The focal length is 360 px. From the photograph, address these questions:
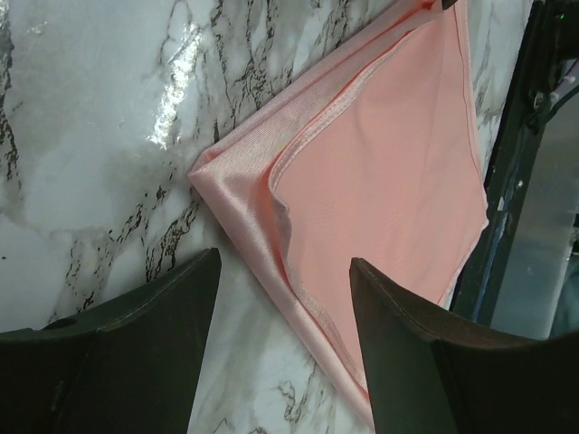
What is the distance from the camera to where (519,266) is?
1.641ft

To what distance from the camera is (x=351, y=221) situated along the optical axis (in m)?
0.212

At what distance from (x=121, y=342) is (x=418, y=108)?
0.228m

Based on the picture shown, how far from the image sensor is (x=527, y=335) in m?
0.612

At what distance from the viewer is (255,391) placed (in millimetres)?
186

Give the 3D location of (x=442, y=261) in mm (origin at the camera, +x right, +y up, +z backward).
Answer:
(133, -36, -311)

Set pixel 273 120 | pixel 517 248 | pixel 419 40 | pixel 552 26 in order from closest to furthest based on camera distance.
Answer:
pixel 273 120
pixel 419 40
pixel 552 26
pixel 517 248

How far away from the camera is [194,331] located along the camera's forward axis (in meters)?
0.134

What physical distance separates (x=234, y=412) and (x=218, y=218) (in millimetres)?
103

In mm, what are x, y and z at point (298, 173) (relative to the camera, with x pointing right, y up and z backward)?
(3, 24, -174)

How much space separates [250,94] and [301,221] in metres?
0.066

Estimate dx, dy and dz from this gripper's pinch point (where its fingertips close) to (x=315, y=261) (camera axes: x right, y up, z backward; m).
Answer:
(0.019, -0.003, -0.045)

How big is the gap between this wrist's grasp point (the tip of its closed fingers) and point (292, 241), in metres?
0.031

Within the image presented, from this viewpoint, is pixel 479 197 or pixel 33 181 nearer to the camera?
pixel 33 181

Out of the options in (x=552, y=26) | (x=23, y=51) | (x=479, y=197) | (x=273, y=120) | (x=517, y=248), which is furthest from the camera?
(x=517, y=248)

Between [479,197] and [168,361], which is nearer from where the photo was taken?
[168,361]

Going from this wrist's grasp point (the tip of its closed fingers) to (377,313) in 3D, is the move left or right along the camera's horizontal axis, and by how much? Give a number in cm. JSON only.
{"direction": "right", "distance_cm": 3.1}

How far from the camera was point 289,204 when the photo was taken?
175mm

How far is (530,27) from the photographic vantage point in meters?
0.385

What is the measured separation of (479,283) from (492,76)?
0.219 meters

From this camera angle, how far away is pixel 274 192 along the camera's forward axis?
16.0 centimetres

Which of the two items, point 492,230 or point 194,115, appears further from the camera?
point 492,230

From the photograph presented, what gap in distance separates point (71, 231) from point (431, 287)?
0.915 ft

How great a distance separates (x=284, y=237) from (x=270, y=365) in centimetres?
7.6

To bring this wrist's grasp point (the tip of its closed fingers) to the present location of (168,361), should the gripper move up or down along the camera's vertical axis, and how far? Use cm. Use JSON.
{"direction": "down", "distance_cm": 2.4}

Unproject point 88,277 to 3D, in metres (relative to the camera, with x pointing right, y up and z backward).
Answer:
(-0.070, -0.019, -0.121)

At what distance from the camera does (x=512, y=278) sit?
19.06 inches
